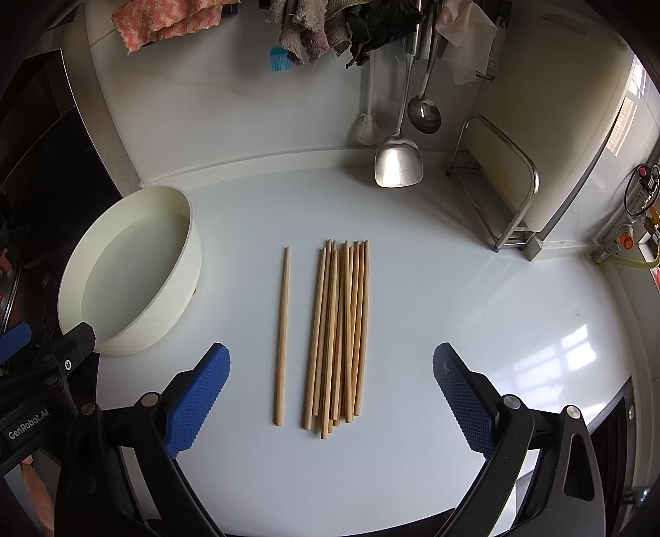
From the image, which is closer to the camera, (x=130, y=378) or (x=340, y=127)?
(x=130, y=378)

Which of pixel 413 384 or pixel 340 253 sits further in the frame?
pixel 340 253

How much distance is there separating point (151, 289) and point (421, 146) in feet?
1.80

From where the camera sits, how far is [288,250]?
357 mm

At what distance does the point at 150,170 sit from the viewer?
1.298ft

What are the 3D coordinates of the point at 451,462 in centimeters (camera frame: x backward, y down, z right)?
(-21.1, 20.8, 13.9)

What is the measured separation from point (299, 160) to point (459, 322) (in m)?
0.40

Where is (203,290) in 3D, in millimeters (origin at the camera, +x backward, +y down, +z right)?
(-324, 13, -179)

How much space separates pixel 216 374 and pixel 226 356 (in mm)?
12

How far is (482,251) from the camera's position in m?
0.37

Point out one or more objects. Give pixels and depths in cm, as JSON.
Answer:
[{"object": "spatula", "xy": [398, 163], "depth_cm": 39.1}, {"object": "basin", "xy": [181, 281], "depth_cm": 26.5}]

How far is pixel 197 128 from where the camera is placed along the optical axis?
355 mm

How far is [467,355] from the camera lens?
0.917 feet

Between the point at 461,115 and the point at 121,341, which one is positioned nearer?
the point at 121,341

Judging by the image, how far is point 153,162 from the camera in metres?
0.38

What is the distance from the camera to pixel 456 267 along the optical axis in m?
0.35

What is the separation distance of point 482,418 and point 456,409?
0.73 inches

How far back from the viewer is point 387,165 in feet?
1.29
